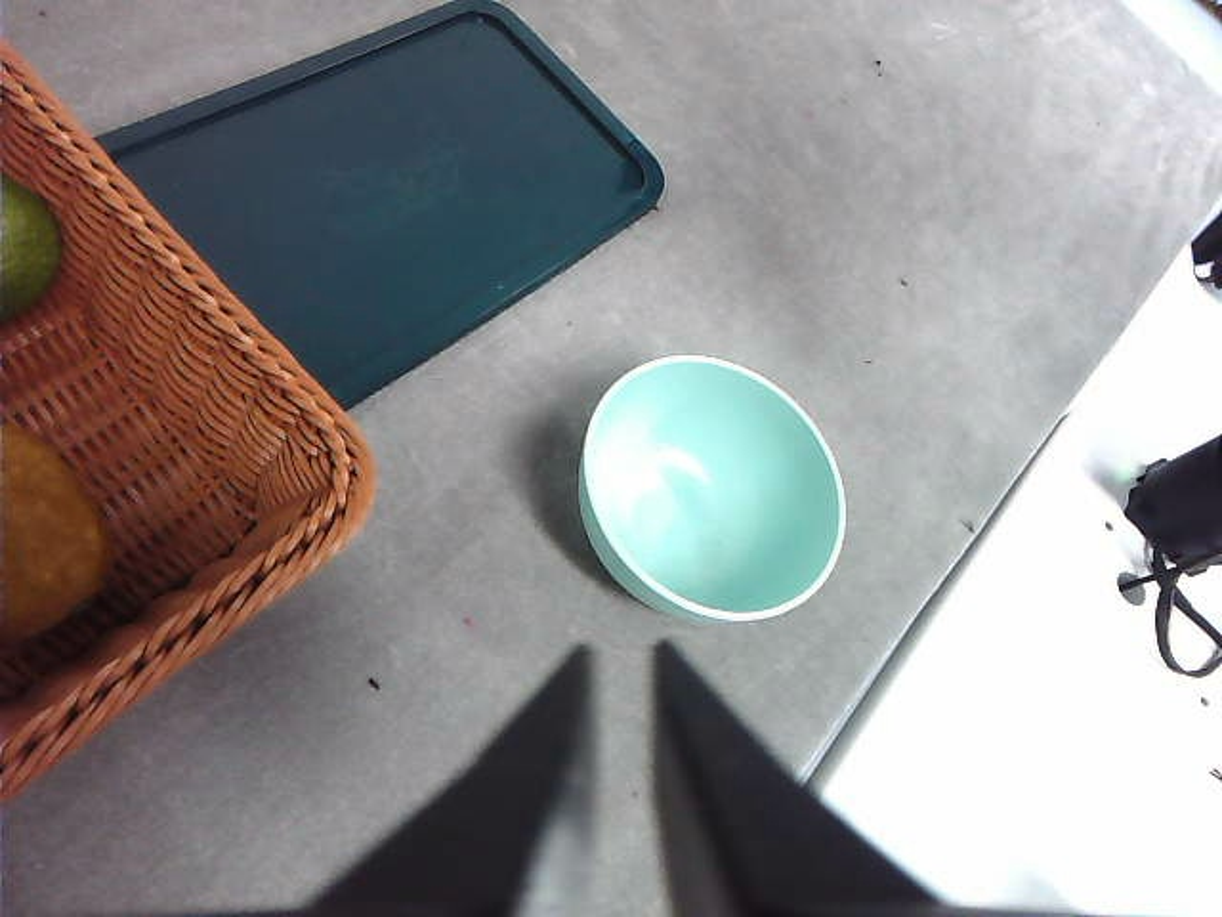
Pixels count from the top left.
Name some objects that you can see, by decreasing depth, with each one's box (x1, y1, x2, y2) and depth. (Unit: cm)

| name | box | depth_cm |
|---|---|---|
| mint green bowl | [579, 355, 846, 621] | 42.8 |
| dark green tray | [101, 0, 663, 405] | 42.5 |
| brown wicker basket | [0, 40, 374, 799] | 33.7 |
| green avocado | [0, 176, 61, 321] | 30.8 |

